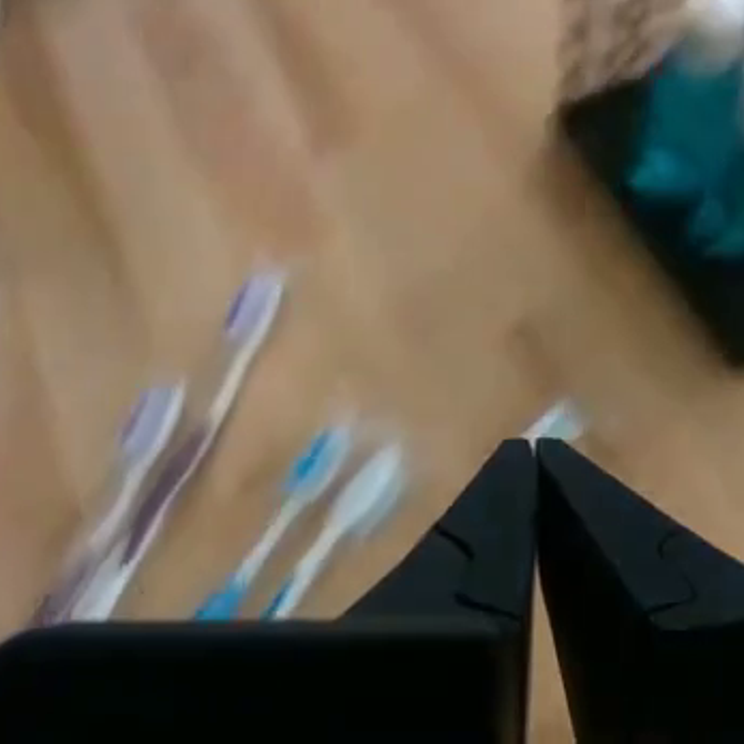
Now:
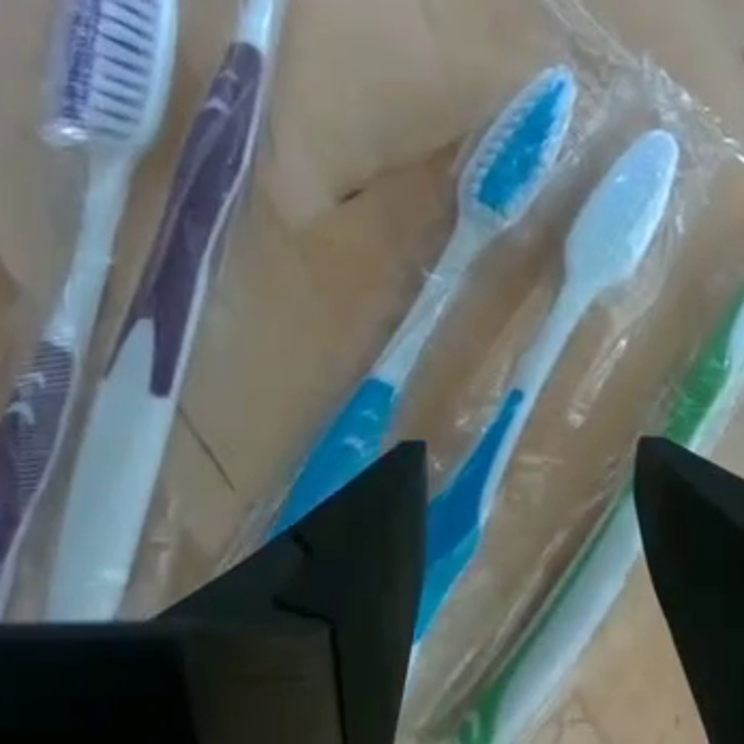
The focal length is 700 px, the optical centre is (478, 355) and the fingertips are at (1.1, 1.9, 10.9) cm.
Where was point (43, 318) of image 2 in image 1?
[95, 528]
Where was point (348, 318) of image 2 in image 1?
[234, 540]
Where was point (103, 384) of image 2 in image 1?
[105, 560]
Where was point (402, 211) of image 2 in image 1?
[271, 489]
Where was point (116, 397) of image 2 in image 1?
[107, 566]
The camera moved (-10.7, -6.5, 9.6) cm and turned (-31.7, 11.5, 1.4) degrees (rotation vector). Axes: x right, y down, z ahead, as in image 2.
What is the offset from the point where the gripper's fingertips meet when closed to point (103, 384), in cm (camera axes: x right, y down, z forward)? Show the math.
Same point in image 1: (105, 560)
Lens distortion: small
Corrected for the turn = (105, 560) rotated by (31.7, -11.5, -1.4) degrees = (-95, 174)
Disparity in y = 174 - 384 = -210 px
Pixels from centre = 174 - 355 = -181 px
Depth = (focal length * move down - pixels from centre * move ahead) / disparity = (700 * (-6.5) - (-181) * 9.6) / (-210) = (-4550 - (-1737.6)) / (-210) = -2812.4 / (-210) = 13.4 cm
Right of the camera = (x - centre x) * depth / focal length = (103 - 478) * 13.4 / 700 = -7.2 cm
Down from the camera = (y - centre y) * depth / focal length = (384 - 355) * 13.4 / 700 = 0.6 cm
Offset = (right, down, depth) - fingertips = (-7.2, 0.6, 13.4) - (1.1, 1.9, 10.9) = (-8.3, -1.3, 2.5) cm
Between the fingers? no
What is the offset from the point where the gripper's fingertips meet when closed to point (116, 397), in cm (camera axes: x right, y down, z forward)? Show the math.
Same point in image 1: (107, 566)
Lens distortion: small
Corrected for the turn = (107, 566) rotated by (31.7, -11.5, -1.4) degrees = (-90, 181)
Disparity in y = 181 - 397 = -216 px
Pixels from centre = 181 - 355 = -174 px
Depth = (focal length * move down - pixels from centre * move ahead) / disparity = (700 * (-6.5) - (-174) * 9.6) / (-216) = (-4550 - (-1670.4)) / (-216) = -2879.6 / (-216) = 13.3 cm
Right of the camera = (x - centre x) * depth / focal length = (116 - 478) * 13.3 / 700 = -6.9 cm
Down from the camera = (y - centre y) * depth / focal length = (397 - 355) * 13.3 / 700 = 0.8 cm
Offset = (right, down, depth) - fingertips = (-6.9, 0.8, 13.3) - (1.1, 1.9, 10.9) = (-8.0, -1.1, 2.4) cm
Between the fingers? no
